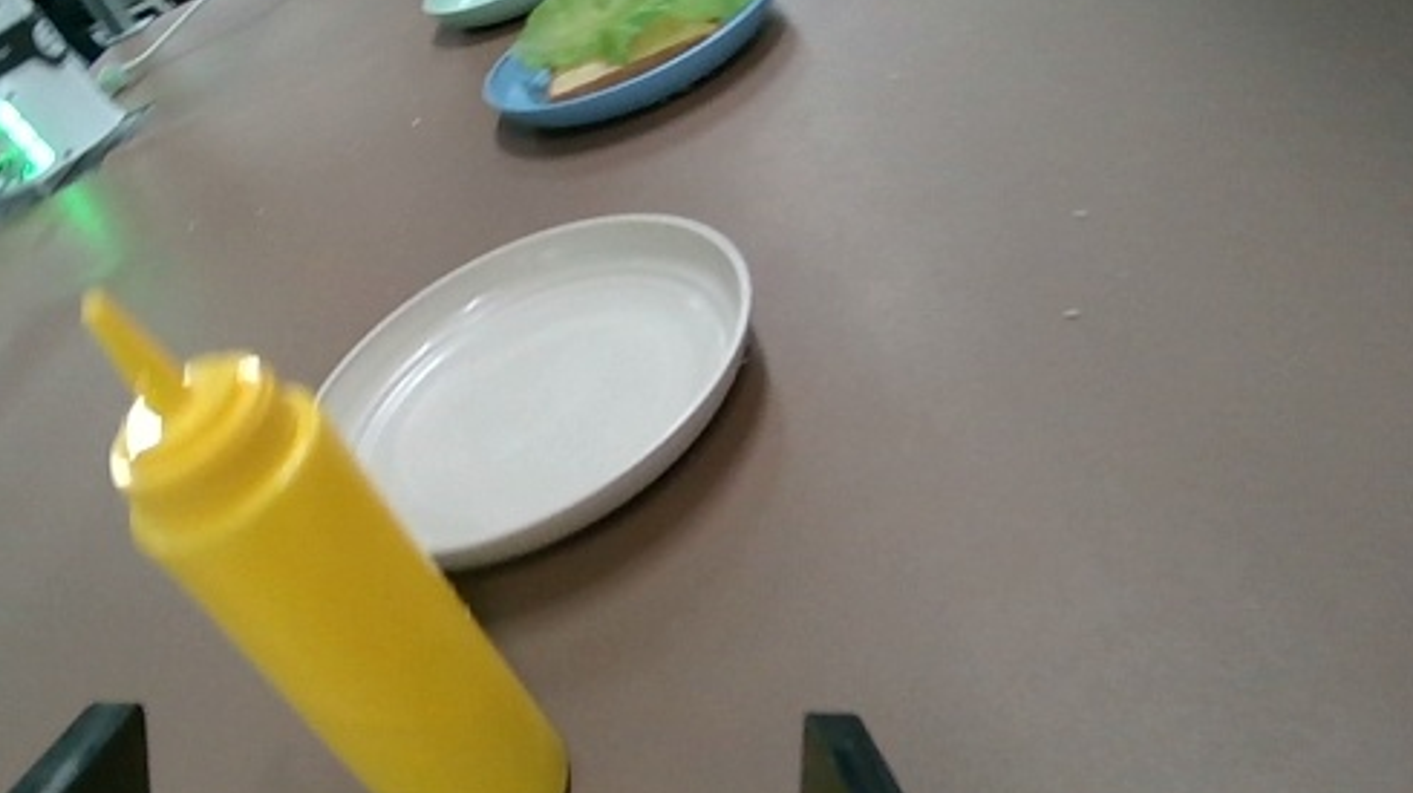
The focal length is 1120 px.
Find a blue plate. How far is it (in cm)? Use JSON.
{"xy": [514, 90], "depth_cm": 71.6}
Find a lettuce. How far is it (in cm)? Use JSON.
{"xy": [624, 12], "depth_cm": 69.6}
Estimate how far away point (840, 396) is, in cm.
38.2
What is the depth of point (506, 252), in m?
0.52
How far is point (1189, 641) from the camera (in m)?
0.26
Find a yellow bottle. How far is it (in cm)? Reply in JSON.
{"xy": [252, 503], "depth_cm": 22.3}
